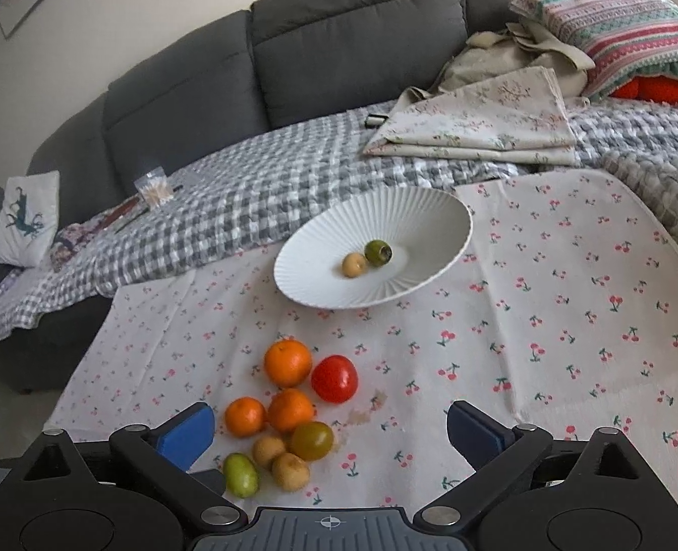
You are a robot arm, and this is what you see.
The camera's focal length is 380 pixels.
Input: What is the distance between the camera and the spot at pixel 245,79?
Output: 0.955 metres
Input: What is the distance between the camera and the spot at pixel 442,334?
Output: 0.310 metres
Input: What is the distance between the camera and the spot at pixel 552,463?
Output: 0.071 metres
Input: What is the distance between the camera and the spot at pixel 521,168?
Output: 0.449 metres
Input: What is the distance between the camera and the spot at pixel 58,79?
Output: 1.137 metres
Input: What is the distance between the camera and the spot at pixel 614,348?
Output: 0.228 metres
